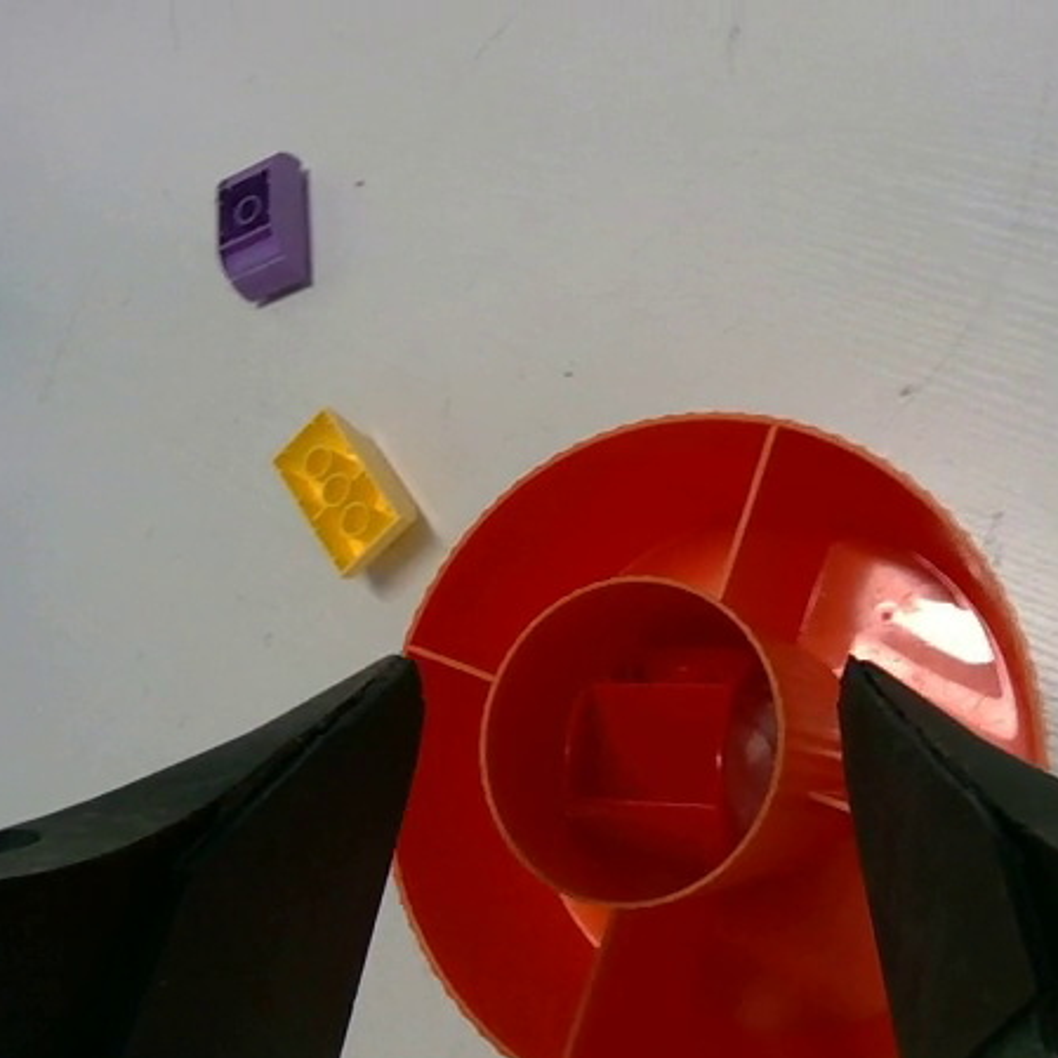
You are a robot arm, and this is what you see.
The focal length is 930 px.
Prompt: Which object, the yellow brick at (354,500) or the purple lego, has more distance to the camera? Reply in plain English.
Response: Of the yellow brick at (354,500) and the purple lego, the camera is farther from the purple lego.

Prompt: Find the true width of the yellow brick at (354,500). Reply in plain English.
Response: From the image, the width of the yellow brick at (354,500) is estimated at 1.4 inches.

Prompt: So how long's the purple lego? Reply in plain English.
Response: Based on the photo, the length of the purple lego is estimated at 2.3 inches.

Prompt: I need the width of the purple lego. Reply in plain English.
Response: Measured across, the purple lego comes to 1.5 inches.

